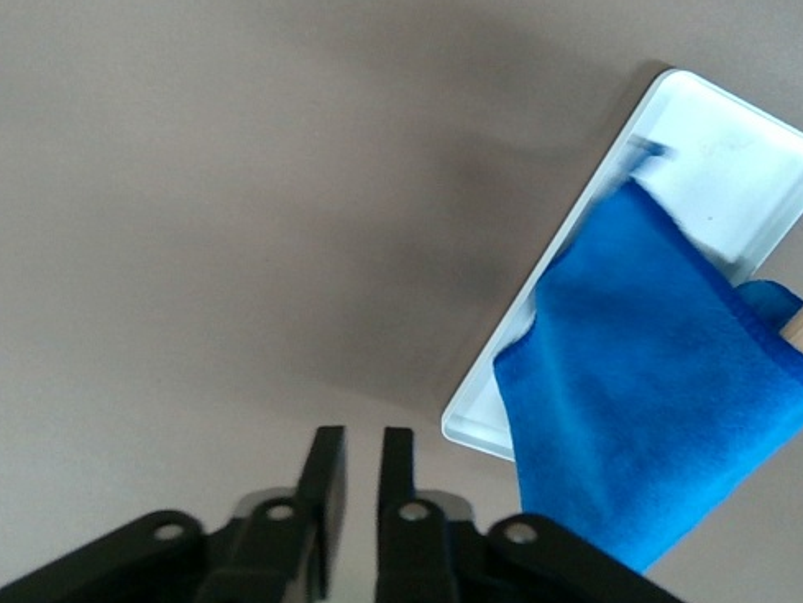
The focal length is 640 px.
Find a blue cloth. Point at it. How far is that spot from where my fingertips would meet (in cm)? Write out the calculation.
Where the fingertips would meet: at (362, 491), depth ≈ 16.4 cm
Blue cloth: at (654, 383), depth ≈ 25.1 cm
Forward = object depth - fingertip depth = 25.1 - 16.4 = 8.7 cm
Right of the fingertips ≈ 11.0 cm
Down from the fingertips ≈ -0.9 cm
Total distance = sqrt(forward^2 + right^2 + down^2) = sqrt(8.7^2 + 11.0^2 + (-0.9)^2) = 14.1 cm
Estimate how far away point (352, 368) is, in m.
0.370
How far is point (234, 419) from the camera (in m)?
0.384
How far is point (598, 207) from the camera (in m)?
0.319
